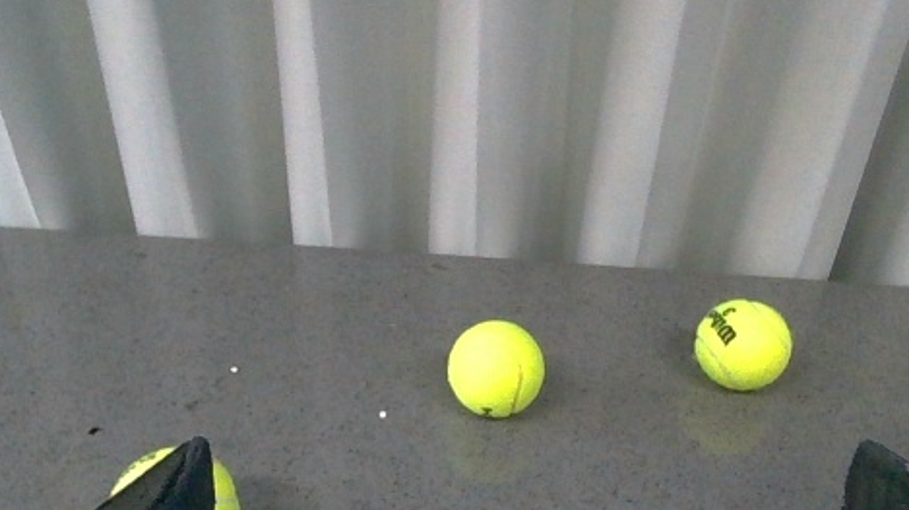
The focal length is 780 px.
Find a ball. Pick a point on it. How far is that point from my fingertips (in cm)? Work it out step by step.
Where the fingertips would meet: pixel (520, 473), depth ≈ 10.2 cm
Ball: pixel (495, 357), depth ≈ 52.3 cm
Ahead = object depth - fingertip depth = 52.3 - 10.2 = 42.1 cm
Right of the fingertips ≈ 2.0 cm
Down from the fingertips ≈ 1.1 cm
Distance = sqrt(ahead^2 + right^2 + down^2) = sqrt(42.1^2 + 2.0^2 + 1.1^2) = 42.2 cm
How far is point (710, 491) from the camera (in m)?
0.500
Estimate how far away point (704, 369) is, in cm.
60.0
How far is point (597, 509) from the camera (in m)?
0.483
